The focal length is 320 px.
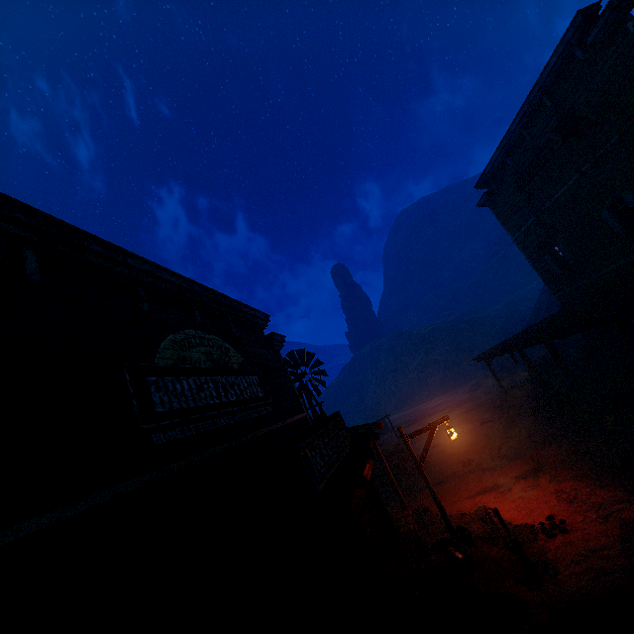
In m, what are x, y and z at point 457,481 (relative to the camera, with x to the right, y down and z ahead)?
(5.79, 6.82, 13.10)

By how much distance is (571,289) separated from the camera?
16.5 meters

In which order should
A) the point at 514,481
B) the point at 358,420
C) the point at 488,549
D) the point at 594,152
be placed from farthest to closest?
the point at 358,420 → the point at 594,152 → the point at 514,481 → the point at 488,549

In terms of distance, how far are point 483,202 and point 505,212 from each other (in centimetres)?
158

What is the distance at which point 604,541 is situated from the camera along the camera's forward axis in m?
6.67

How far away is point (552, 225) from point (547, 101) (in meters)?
5.54

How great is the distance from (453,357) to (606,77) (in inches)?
1681

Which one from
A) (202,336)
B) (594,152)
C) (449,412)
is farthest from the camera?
(449,412)

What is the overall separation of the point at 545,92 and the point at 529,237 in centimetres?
697

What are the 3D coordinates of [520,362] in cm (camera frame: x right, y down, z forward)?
(2057, 455, 3203)

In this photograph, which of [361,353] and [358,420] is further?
[361,353]

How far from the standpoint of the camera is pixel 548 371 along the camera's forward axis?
19.2 metres

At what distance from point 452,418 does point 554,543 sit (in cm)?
1940

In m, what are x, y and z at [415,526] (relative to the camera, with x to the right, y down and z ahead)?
(3.02, 6.43, 9.73)

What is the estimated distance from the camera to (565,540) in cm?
723

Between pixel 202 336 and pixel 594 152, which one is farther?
pixel 594 152

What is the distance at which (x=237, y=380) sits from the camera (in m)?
8.07

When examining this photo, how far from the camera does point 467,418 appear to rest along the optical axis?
76.0 feet

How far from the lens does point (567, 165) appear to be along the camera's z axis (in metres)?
13.7

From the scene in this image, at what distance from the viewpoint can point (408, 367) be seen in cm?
5459

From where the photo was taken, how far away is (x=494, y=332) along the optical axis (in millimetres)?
50531

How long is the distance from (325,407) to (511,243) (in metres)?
59.7

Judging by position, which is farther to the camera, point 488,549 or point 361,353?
point 361,353
